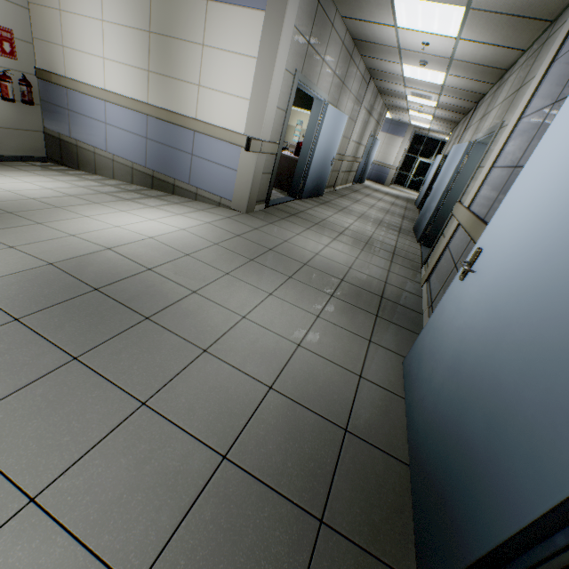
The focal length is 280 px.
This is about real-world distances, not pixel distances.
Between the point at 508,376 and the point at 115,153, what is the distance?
6672 millimetres

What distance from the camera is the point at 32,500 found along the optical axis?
1.04 meters

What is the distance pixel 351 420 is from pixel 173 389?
1055 mm

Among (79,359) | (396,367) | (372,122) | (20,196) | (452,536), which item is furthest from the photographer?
(372,122)

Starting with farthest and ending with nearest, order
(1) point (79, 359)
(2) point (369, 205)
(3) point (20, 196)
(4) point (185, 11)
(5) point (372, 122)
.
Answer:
1. (5) point (372, 122)
2. (2) point (369, 205)
3. (4) point (185, 11)
4. (3) point (20, 196)
5. (1) point (79, 359)

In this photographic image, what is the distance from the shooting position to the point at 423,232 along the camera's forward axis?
19.9 feet

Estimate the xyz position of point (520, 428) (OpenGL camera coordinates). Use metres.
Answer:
(0.76, -0.46, -0.92)

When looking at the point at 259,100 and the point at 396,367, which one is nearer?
the point at 396,367

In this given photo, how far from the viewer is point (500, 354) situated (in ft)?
3.80

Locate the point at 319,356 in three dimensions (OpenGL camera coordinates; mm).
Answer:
(265, -540, -2148)

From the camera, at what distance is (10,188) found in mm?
3969

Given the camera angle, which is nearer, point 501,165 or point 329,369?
point 329,369

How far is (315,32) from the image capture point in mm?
4434

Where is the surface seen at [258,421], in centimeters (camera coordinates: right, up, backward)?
(-14, -75, -155)

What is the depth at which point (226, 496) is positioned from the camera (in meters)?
1.21

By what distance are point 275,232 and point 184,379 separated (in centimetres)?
304

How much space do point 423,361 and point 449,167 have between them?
5643mm

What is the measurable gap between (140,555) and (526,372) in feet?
4.87

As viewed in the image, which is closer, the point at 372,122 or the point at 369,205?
the point at 369,205

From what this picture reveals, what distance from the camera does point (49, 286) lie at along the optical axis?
2.03 metres

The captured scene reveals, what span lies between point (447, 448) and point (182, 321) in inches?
68.6

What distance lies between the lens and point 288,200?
642 centimetres

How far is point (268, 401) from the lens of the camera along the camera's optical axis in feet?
5.51
